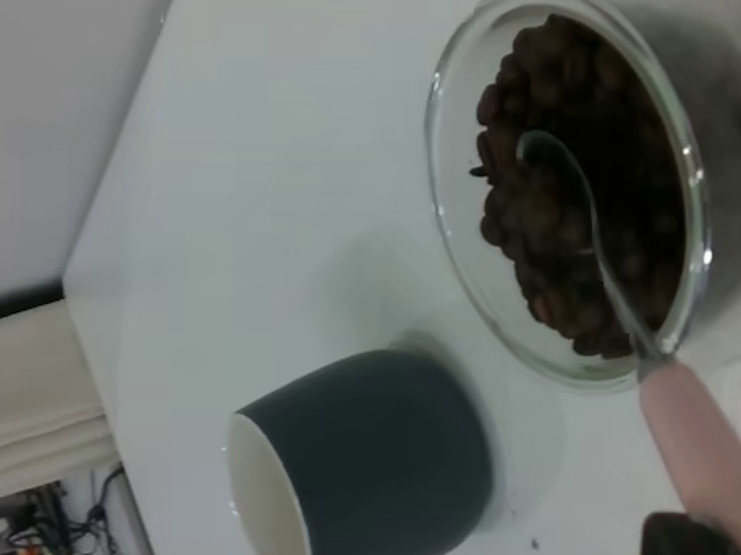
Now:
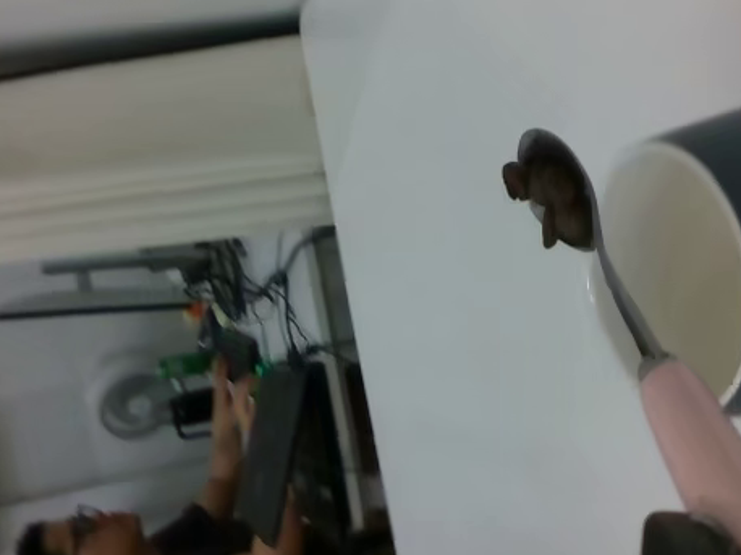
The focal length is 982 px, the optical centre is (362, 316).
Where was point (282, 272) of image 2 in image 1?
[99, 506]
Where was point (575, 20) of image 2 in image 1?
[244, 296]
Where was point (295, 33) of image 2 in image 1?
[61, 298]
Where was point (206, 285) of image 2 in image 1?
[32, 530]
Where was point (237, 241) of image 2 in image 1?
[55, 483]
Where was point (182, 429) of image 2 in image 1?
out of view
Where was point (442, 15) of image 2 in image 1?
[163, 289]
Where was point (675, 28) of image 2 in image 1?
[299, 304]
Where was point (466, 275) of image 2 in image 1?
[222, 496]
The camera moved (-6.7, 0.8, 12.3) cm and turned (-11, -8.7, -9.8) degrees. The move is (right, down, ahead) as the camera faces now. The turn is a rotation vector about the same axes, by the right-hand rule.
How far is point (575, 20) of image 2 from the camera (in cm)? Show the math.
Same point in image 1: (244, 296)
Lens distortion: small
With the camera's turn undone = (244, 296) rotated by (11, 8.7, 9.8) degrees = (414, 98)
Shift in x = 414 - 575 = -161 px
Pixels from centre = 414 - 362 = 52 px
Depth = (focal length * move right - pixels from centre * move ahead) / shift = (982 * (-6.7) - 52 * 12.3) / (-161) = (-6579.4 - 639.6) / (-161) = -7219 / (-161) = 44.8 cm
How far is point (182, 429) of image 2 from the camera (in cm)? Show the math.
Same point in image 1: out of view, so can't triangulate
Depth ≈ 235.9 cm
